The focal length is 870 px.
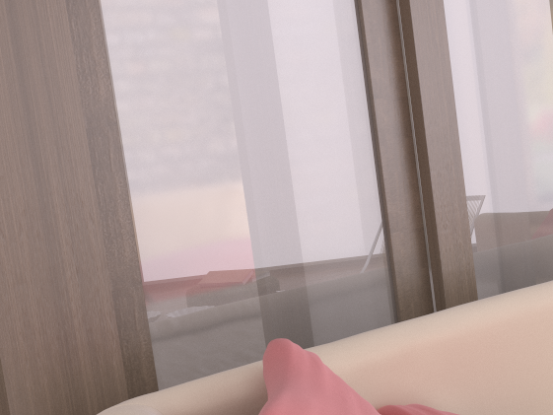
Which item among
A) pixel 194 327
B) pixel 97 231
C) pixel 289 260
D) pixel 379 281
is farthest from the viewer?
pixel 379 281

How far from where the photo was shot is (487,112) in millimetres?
2074

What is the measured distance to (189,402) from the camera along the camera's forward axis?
4.36 ft

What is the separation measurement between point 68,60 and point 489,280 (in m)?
1.12

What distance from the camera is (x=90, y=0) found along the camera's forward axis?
161 cm

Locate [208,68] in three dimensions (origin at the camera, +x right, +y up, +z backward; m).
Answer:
(-0.13, 0.27, -1.74)

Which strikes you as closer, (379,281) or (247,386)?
(247,386)

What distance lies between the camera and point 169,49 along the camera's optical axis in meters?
1.70

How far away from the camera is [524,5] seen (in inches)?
84.5

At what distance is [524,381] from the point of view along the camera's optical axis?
5.54ft

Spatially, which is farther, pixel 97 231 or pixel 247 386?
pixel 97 231

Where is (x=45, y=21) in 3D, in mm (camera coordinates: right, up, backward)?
(-378, 305, -1455)

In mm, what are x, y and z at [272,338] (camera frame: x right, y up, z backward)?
(-8, -272, -1804)

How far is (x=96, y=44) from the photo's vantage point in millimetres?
1611

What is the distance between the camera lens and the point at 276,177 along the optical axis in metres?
1.82

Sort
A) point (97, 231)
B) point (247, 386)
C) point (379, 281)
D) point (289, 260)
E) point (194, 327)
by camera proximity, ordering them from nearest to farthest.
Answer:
point (247, 386) < point (97, 231) < point (194, 327) < point (289, 260) < point (379, 281)

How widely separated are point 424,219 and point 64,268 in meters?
0.94

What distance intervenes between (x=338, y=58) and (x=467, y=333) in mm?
667

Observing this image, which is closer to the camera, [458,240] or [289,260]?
[289,260]

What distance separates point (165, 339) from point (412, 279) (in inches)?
24.2

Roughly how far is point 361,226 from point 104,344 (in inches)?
26.7

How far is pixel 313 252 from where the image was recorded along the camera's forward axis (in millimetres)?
1862

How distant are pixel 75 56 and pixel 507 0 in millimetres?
1080
